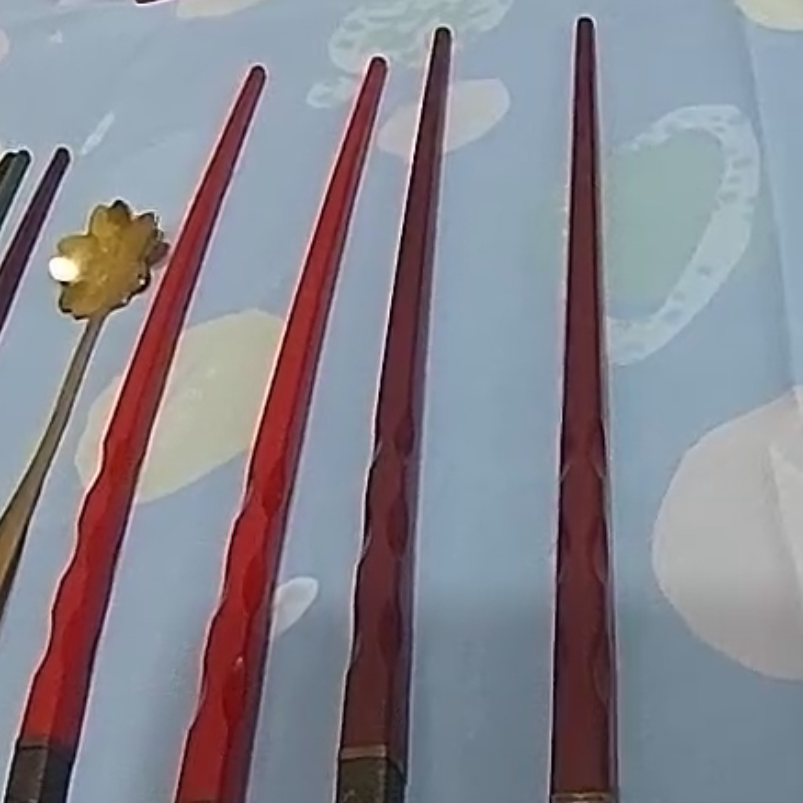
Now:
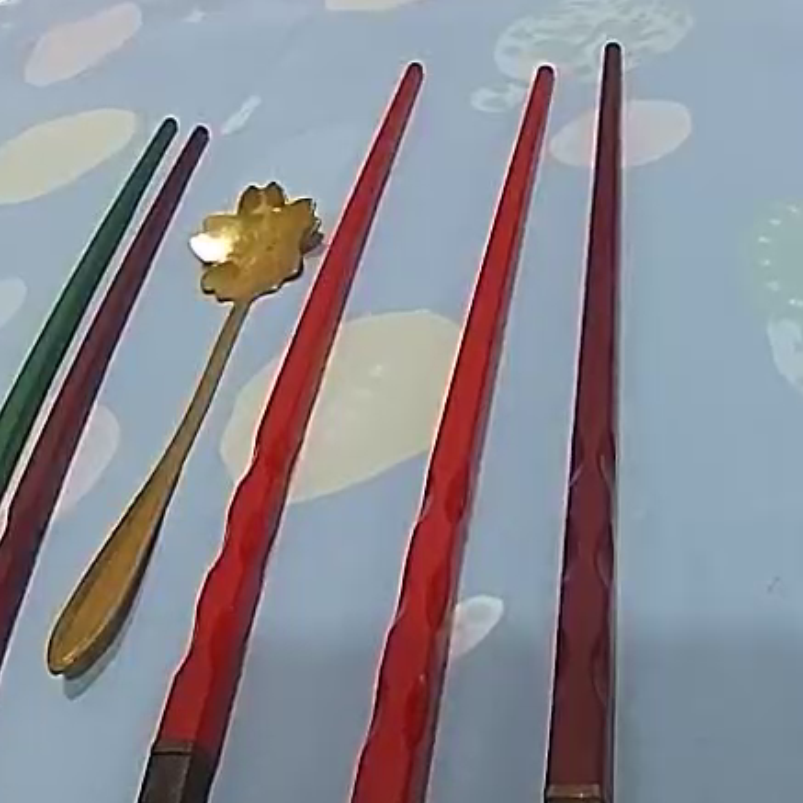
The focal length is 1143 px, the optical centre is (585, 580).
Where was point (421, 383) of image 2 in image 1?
[248, 381]
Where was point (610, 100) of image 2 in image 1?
[436, 84]
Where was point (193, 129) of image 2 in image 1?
[54, 152]
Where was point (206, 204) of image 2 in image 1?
[64, 226]
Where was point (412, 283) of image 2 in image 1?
[245, 285]
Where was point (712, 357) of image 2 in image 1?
[513, 329]
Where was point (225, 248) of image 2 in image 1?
[76, 268]
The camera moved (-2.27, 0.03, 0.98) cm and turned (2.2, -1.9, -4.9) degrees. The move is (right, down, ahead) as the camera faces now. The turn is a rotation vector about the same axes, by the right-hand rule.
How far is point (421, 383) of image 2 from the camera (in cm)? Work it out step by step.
Match in image 1: (248, 381)
Lens distortion: too large to triangulate
Depth by eye ≈ 19.0 cm
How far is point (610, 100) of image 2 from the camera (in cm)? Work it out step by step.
Match in image 1: (436, 84)
Lens distortion: too large to triangulate
Depth by eye ≈ 24.3 cm
